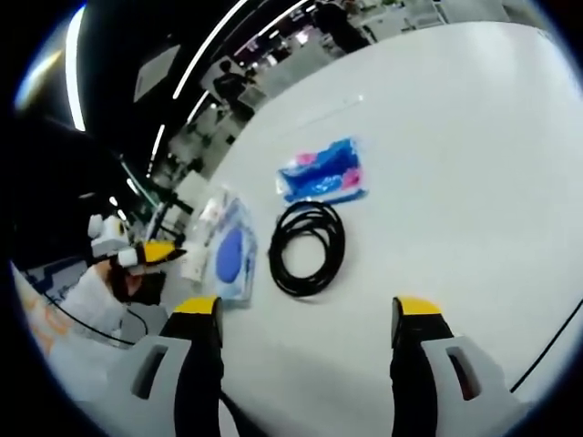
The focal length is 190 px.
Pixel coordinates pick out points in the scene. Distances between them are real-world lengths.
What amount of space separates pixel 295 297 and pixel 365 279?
0.083 meters

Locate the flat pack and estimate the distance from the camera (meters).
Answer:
[229,254], 0.323 meters

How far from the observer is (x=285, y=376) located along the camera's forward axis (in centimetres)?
14.8

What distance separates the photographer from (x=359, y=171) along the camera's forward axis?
22.8 centimetres

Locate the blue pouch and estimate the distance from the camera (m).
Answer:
(324, 172), 0.257 m

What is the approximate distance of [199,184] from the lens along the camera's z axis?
6.306 ft

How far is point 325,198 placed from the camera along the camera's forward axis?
247mm

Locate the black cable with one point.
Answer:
[307, 247]

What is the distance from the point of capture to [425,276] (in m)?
0.128

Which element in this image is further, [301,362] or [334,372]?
[301,362]

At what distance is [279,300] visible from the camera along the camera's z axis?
21.3cm

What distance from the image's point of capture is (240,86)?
2.525 meters

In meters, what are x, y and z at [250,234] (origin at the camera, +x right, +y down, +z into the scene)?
(-0.088, 0.037, 0.316)

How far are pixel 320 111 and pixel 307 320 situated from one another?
1.458 ft

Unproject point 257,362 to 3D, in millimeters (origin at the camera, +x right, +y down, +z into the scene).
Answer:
(-54, 182, 177)

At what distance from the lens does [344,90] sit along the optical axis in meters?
0.421

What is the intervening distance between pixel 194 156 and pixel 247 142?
14.267 feet

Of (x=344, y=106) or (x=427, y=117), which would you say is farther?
(x=344, y=106)

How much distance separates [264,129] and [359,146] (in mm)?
502

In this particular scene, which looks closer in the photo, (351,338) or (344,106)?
(351,338)
